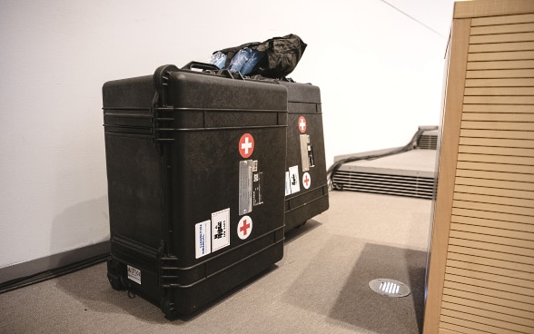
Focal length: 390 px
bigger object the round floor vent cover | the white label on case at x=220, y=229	the round floor vent cover
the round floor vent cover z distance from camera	1.6m
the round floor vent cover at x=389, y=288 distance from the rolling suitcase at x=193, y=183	0.9m
